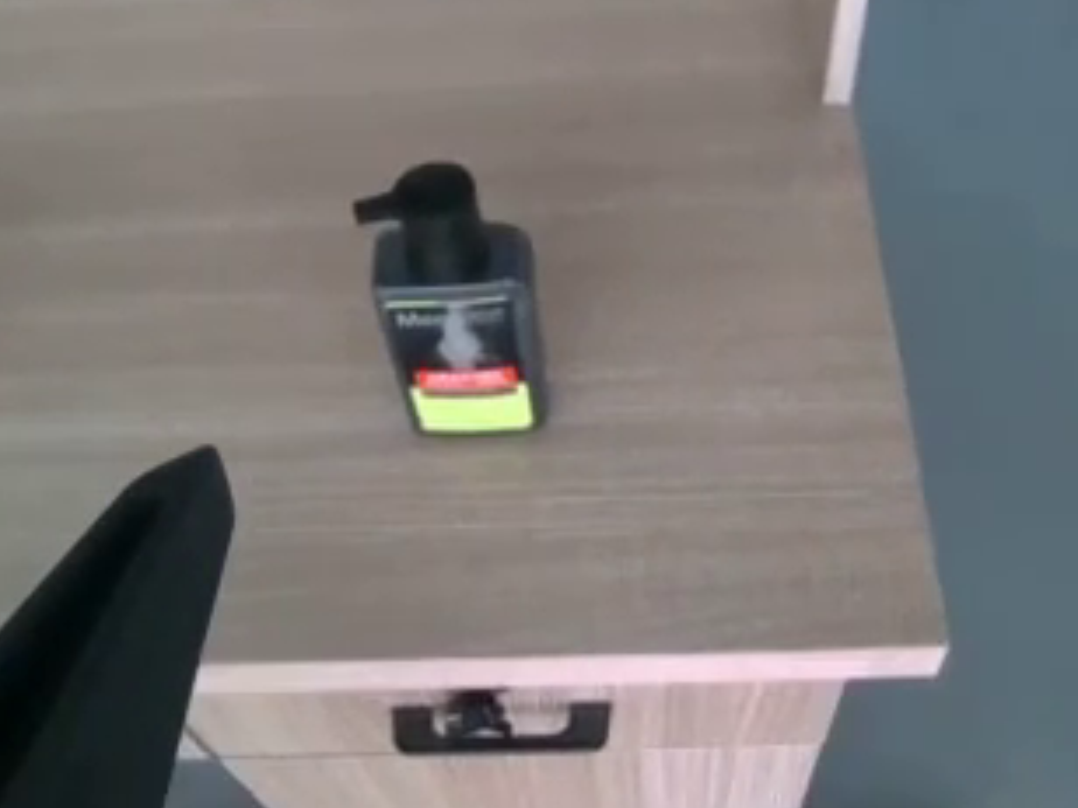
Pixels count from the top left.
Provide the 3D position vector of the bottle in the camera's frame, axes x right, y down, z forward, in mm.
=> [-47, -105, 431]
